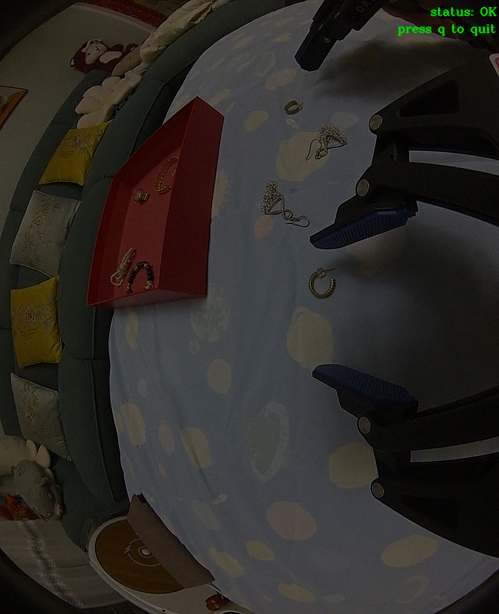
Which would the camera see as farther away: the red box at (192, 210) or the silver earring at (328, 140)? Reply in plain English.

The red box, by depth.

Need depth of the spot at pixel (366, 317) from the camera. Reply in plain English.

Approximately 5.0 inches.

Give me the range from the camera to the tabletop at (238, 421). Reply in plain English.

About 6.9 inches from the camera.

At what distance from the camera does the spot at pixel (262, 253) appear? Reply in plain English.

Close to 7.0 inches.

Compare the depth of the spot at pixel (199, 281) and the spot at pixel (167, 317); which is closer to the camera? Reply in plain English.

Pretty sure it's the spot at pixel (199, 281).

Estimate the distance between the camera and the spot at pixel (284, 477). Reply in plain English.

Around 5.7 inches.

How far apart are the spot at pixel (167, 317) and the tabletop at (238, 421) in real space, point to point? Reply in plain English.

~5.2 inches

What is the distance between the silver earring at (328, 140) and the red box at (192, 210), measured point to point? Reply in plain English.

approx 5.2 inches

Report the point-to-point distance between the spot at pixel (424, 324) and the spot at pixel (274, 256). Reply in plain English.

They're about 4.4 inches apart.

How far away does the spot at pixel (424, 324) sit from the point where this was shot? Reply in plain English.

Its depth is about 4.2 inches.

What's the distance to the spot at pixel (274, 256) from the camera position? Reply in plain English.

6.7 inches, roughly.

